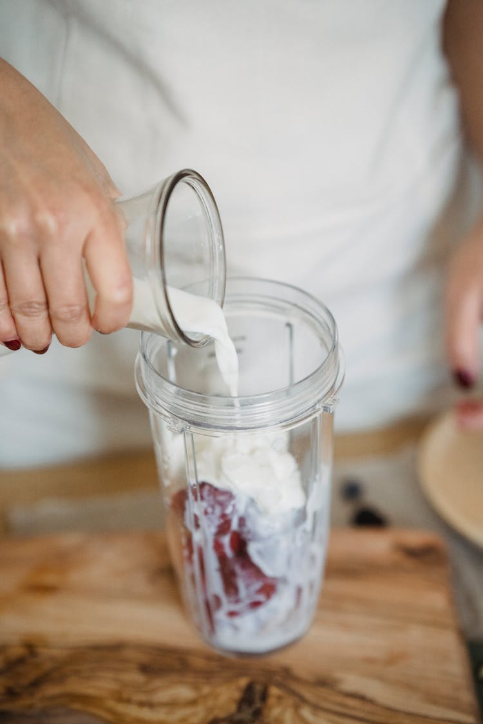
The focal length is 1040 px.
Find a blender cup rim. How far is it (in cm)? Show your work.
Location: (249, 404)
Opposite edges: (146, 404), (342, 354)
Apparent span = sqrt((342 - 146)**2 + (404 - 354)**2) = 202 px
Actual span ~ 9.8 cm
Distance from the camera = focal length * actual span / apparent span = 1040 * 9.8 / 202 = 50.5 cm
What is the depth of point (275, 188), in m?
0.628
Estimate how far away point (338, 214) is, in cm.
65.5
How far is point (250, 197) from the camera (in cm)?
62.6
